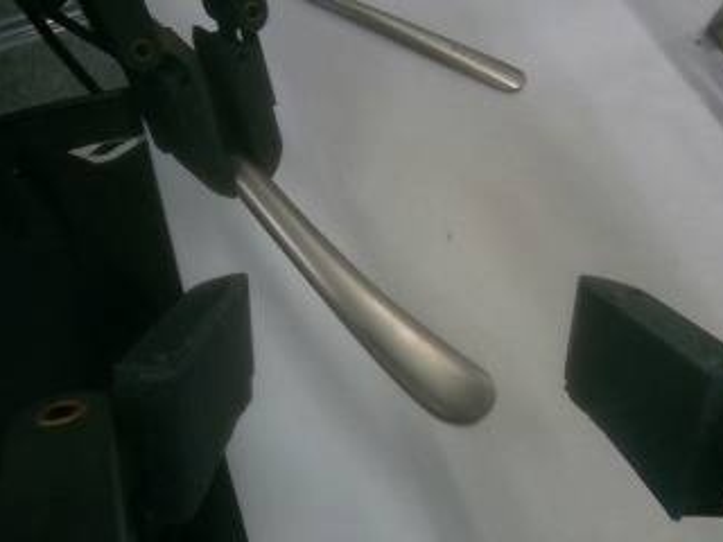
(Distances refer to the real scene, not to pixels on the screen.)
Point x=152, y=400 to point x=453, y=464, how far?
Answer: approx. 13.0 cm
Based on this photo, what's the distance between point x=64, y=179 and point x=50, y=380?
Answer: approx. 10.9 cm
Please determine whether point x=152, y=400 is closer to the camera than point x=50, y=380. Yes or no?
Answer: yes
Compare the depth of point x=64, y=179 and point x=371, y=389; which is closer to the camera?
Answer: point x=371, y=389
